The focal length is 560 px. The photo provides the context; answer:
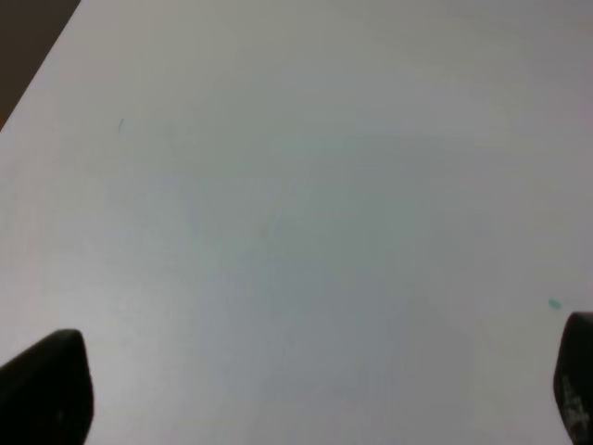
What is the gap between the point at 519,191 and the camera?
1.440 ft

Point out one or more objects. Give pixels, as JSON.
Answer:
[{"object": "dark floor strip", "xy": [29, 36]}]

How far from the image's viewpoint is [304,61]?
497mm

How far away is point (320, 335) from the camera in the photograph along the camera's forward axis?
36.0 cm

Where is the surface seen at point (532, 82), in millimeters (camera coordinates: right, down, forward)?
(206, -129, 507)

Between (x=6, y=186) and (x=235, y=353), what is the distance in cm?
20.6

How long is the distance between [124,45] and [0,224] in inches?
7.66

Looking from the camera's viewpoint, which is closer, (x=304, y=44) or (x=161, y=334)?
(x=161, y=334)

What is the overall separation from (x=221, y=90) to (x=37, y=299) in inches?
8.68

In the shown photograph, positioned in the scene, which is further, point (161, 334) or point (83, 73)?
point (83, 73)

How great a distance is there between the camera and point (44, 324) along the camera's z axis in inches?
13.54

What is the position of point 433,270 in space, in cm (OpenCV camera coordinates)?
(9.3, 3.1, 39.6)

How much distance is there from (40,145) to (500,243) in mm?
349

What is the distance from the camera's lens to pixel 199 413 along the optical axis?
32.4 centimetres

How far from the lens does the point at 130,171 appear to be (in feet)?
1.37

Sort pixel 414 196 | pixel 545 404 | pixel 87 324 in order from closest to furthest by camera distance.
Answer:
pixel 545 404 < pixel 87 324 < pixel 414 196

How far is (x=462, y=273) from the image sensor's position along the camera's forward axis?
0.40m

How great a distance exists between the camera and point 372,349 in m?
0.36
